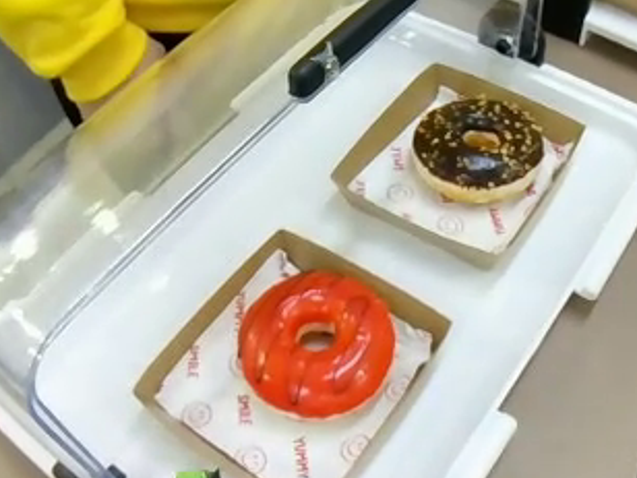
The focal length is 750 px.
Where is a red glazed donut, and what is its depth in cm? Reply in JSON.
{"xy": [313, 383], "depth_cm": 40.5}
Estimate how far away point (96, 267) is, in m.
0.271
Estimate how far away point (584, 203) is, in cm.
51.8
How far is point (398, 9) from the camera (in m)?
0.345
